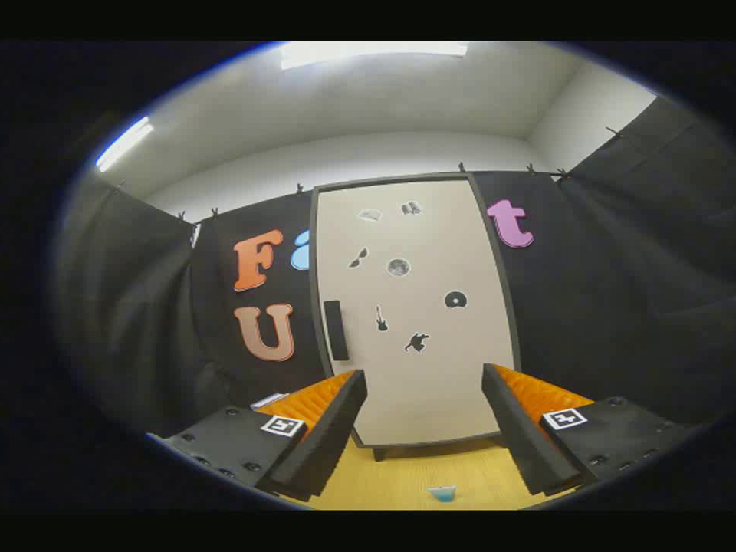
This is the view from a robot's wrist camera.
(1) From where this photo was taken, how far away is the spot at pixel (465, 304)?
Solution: The depth is 458 mm.
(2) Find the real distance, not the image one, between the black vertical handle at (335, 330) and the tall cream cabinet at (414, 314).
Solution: approx 156 mm
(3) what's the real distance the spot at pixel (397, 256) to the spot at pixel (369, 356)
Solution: roughly 236 mm
